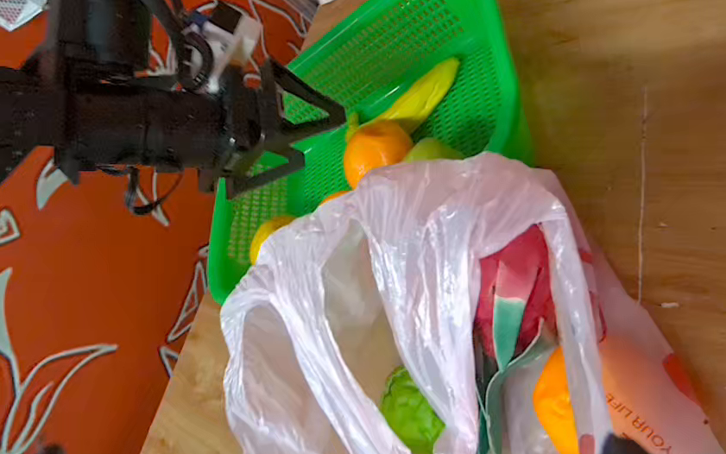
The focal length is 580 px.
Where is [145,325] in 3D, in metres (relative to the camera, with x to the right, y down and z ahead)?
(-0.298, 0.120, 0.802)

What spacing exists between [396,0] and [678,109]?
283 mm

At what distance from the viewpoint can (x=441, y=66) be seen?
59.5 cm

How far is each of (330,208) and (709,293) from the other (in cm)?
25.2

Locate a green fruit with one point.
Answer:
(413, 418)

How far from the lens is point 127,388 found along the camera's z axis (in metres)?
0.79

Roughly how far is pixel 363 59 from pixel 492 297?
340mm

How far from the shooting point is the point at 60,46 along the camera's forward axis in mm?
382

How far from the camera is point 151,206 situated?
2.538ft

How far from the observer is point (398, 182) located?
27.2 centimetres

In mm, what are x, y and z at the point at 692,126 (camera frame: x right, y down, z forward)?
(237, -70, 422)

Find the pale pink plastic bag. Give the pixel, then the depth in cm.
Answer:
(336,338), 29.5 cm

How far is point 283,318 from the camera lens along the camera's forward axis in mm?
315

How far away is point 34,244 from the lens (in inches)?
27.43

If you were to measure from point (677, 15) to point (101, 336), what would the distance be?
72.7 cm

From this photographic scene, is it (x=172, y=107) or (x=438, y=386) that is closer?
(x=438, y=386)

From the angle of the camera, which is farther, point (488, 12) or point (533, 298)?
point (488, 12)

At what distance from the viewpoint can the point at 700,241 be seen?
394 millimetres

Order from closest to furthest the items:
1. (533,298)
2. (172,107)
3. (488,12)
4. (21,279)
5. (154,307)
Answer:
1. (533,298)
2. (172,107)
3. (488,12)
4. (21,279)
5. (154,307)

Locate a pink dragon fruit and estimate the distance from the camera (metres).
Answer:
(510, 284), 0.392 metres
